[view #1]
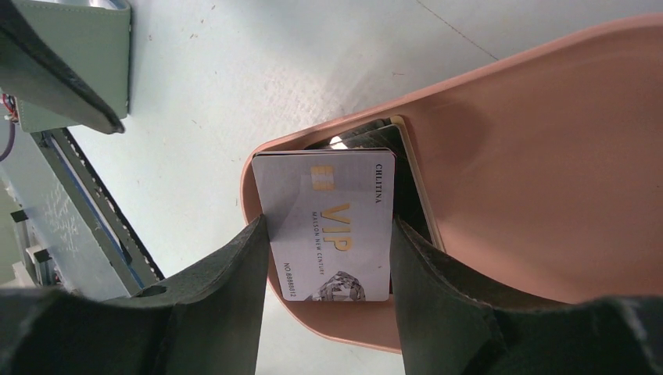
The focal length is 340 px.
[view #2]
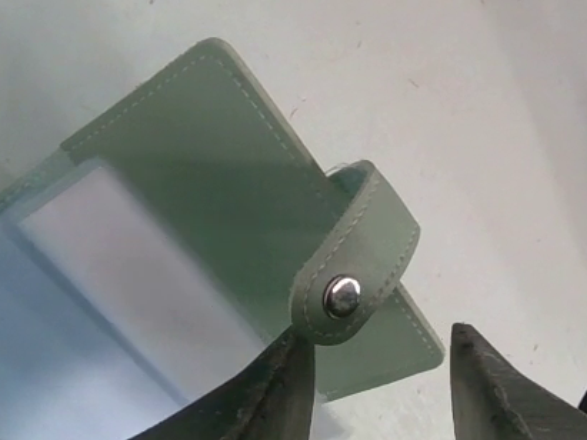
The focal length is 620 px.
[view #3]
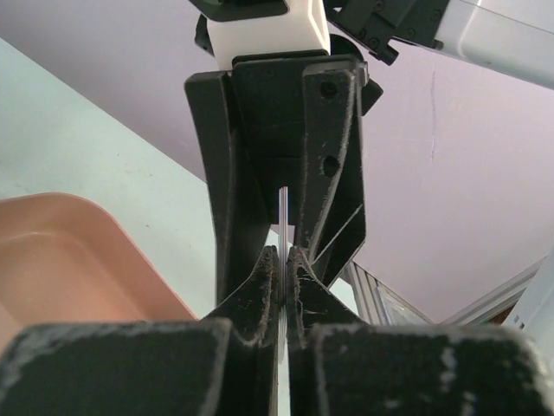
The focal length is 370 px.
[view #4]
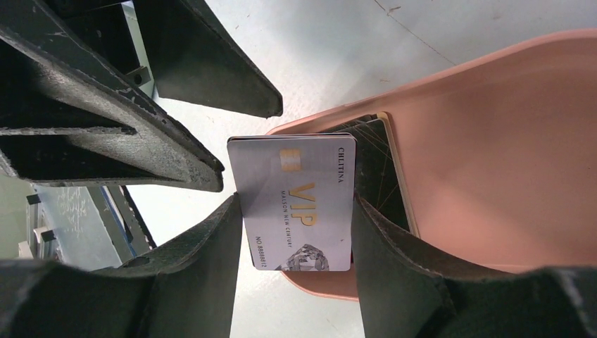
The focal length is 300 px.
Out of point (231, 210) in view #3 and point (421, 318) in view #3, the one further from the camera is point (421, 318) in view #3.
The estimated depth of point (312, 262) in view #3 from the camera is 17.0 centimeters.
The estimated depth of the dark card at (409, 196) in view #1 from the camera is 15.5 centimeters.
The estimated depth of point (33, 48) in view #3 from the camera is 46.5 centimeters.
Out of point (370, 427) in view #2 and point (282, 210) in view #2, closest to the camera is point (282, 210) in view #2.
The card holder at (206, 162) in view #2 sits 15.1 centimeters from the camera.
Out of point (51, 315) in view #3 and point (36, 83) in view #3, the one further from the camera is point (36, 83) in view #3.
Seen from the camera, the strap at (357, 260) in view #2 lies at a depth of 13.3 centimeters.
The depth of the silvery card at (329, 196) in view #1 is 13.7 centimeters.
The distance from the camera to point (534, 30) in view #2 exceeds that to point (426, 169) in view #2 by 6.4 centimeters.
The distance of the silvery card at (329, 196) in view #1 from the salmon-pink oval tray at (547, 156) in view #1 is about 8.2 centimeters.
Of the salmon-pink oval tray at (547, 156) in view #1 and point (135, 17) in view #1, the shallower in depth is the salmon-pink oval tray at (547, 156) in view #1.
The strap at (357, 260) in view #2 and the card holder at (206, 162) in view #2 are 4.5 centimeters apart.
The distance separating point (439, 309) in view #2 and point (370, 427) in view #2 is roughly 6.3 centimeters.
